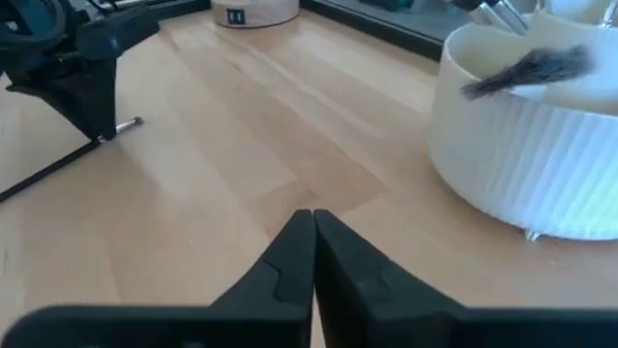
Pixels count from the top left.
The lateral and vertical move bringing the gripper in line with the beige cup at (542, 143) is 4.1 inches to the right and 0.3 inches up.
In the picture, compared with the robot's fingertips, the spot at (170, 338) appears lower.
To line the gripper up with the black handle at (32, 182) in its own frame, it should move 6.7 inches to the left and 1.7 inches down.
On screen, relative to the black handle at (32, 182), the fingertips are lower.
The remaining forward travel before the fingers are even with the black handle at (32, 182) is 5.3 inches.
